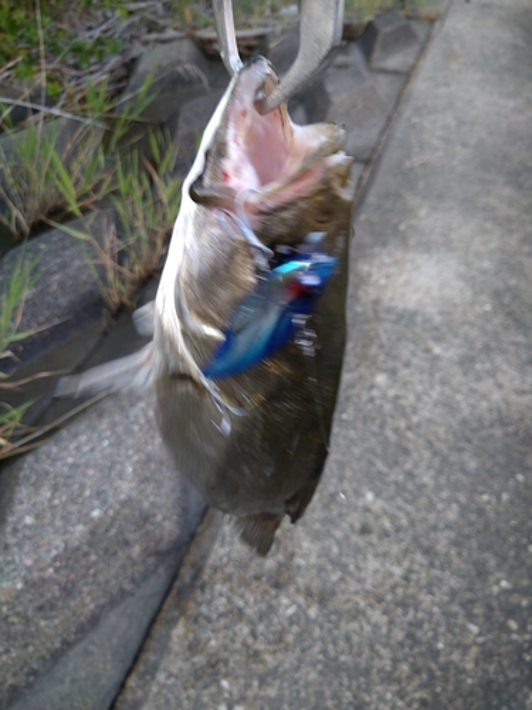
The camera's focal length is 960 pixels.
**Tell me how long the blue fishing lure @ column 271, row 313 is, end to end. Reply in plain English.**
The estimated length of the blue fishing lure @ column 271, row 313 is 8.5 cm.

**How broad is the blue fishing lure @ column 271, row 313? Reply in plain English.**
The estimated width of the blue fishing lure @ column 271, row 313 is 3.0 cm.

